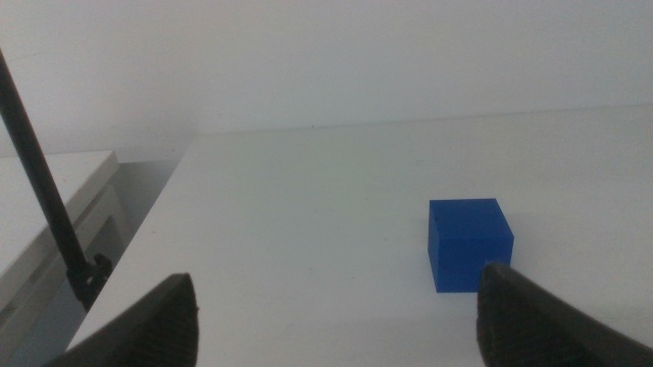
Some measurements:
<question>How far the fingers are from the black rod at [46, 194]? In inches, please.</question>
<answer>Estimated at 15.9 in.</answer>
